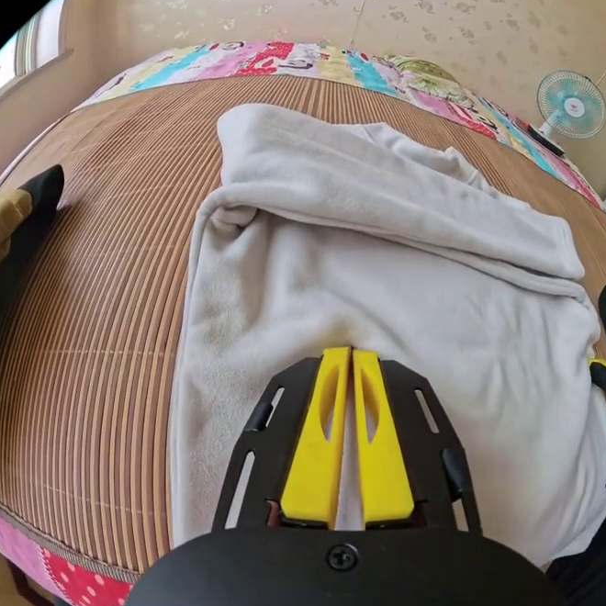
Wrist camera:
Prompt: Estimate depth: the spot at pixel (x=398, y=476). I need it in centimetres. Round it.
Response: approximately 6 centimetres

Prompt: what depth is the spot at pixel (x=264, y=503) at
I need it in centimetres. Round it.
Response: approximately 6 centimetres

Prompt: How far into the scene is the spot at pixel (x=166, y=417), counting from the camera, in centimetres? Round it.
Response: approximately 17 centimetres

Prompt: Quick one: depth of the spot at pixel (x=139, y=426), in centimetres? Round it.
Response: approximately 16 centimetres

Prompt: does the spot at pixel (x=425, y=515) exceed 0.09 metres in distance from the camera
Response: no

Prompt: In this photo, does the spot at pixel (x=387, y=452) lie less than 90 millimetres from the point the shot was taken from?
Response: yes

